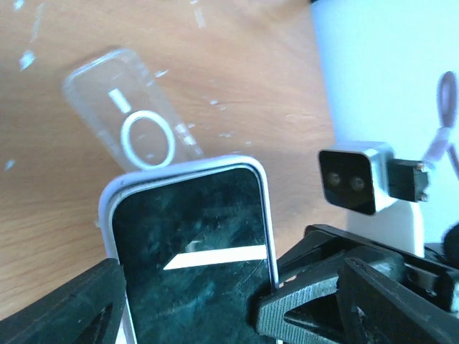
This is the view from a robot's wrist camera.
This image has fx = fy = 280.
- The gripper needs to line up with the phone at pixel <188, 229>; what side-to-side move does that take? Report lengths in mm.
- 18 mm to the left
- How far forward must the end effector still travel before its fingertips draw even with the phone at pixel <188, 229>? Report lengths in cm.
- 2.6 cm
